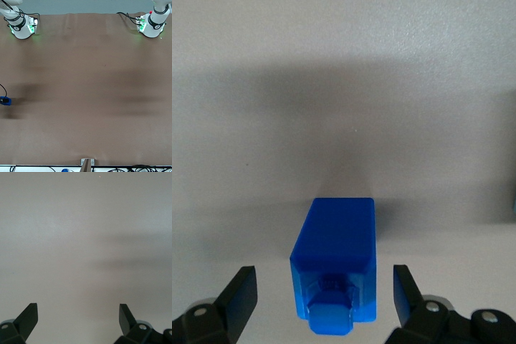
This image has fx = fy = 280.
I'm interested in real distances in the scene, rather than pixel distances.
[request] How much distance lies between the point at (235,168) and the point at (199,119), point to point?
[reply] 4.2 centimetres.
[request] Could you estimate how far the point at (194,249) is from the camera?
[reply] 23.5 centimetres.
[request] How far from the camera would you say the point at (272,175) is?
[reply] 20.5 centimetres.
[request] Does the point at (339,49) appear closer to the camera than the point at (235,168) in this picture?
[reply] Yes.
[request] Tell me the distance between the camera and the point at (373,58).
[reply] 17.2 centimetres.
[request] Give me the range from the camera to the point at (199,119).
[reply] 19.4 centimetres.
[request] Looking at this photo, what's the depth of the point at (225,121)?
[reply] 19.3 centimetres.
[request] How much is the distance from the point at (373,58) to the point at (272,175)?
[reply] 10.8 centimetres.
